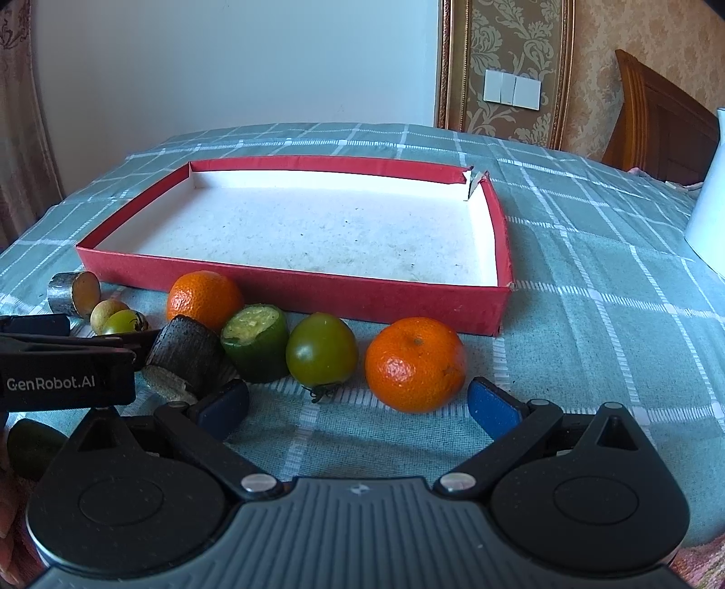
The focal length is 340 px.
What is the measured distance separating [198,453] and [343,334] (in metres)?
0.089

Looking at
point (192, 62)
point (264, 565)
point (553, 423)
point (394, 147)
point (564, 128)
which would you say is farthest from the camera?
point (564, 128)

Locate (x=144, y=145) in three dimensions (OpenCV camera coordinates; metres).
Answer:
(-0.628, -0.460, 0.770)

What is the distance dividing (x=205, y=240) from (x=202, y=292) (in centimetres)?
12.3

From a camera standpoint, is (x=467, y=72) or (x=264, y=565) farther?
(x=467, y=72)

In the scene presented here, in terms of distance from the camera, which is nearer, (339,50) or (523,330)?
(523,330)

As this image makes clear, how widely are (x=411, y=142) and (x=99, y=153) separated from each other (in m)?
0.952

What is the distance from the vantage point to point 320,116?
786 mm

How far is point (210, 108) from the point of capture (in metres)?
0.740

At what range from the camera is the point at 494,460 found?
6.2cm

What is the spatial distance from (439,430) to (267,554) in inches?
4.49

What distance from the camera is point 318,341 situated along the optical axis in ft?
0.465

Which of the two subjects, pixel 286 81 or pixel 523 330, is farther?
pixel 286 81

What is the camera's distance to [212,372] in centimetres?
14.2

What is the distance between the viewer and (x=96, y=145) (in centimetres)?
72.9

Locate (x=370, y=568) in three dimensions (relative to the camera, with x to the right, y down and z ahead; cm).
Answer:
(0.2, 3.7, 3.7)

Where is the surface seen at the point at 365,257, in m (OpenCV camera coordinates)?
(0.005, -0.032, 0.240)

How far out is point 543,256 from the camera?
247 millimetres

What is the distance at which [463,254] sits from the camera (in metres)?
0.242

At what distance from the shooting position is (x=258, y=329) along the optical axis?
14.5cm

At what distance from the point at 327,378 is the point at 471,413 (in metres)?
0.065

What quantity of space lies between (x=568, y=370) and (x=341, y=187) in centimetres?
26.1

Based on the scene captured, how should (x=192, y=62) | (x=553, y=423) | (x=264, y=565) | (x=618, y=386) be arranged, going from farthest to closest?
1. (x=192, y=62)
2. (x=618, y=386)
3. (x=553, y=423)
4. (x=264, y=565)
